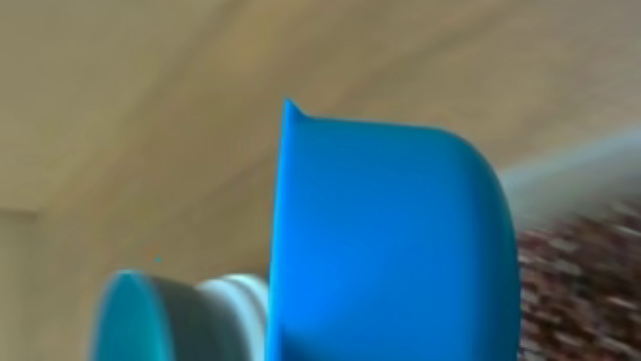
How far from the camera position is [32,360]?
105.1 centimetres

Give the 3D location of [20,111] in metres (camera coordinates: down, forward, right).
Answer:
(-0.085, 0.763, -0.370)

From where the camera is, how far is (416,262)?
109mm

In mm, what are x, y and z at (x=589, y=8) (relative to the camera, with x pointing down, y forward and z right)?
(-75, 294, 119)

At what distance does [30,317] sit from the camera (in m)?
1.10

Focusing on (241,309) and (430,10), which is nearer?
(430,10)

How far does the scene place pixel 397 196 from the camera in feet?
0.38

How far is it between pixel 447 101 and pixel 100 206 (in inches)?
23.91

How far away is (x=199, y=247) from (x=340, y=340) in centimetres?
49.0

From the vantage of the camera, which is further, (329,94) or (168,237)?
(168,237)

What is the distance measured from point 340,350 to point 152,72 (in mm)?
643

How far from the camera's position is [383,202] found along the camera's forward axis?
0.371ft

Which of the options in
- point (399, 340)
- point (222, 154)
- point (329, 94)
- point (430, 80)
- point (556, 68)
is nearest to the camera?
point (399, 340)

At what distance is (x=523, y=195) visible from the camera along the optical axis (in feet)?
1.00

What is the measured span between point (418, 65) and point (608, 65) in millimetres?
118

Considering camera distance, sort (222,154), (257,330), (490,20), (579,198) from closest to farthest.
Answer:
(579,198)
(490,20)
(257,330)
(222,154)

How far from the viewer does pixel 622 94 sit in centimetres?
27.5

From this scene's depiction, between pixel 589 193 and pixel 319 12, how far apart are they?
0.26 m

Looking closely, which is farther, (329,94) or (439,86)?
(329,94)

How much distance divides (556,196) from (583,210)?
27mm

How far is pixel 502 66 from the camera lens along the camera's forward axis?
1.078 feet

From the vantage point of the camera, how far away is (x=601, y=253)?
0.23 metres

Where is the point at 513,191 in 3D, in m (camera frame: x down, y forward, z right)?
(0.006, 0.310, 0.092)
